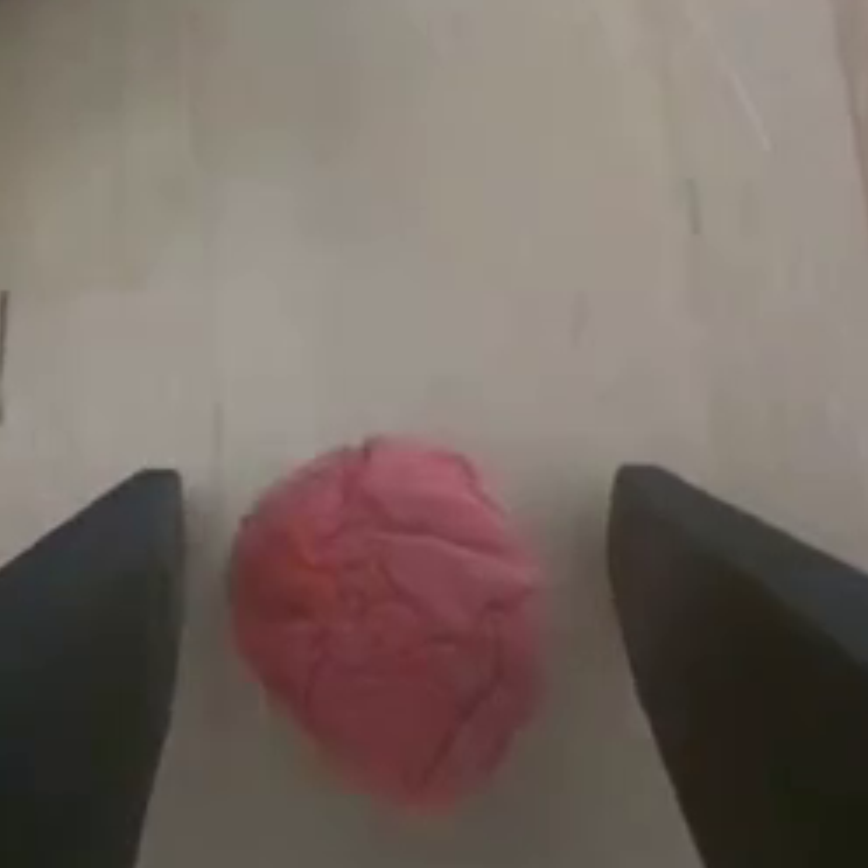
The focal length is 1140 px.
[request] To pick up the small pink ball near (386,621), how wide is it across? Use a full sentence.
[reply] From the image, the width of the small pink ball near (386,621) is estimated at 2.5 cm.
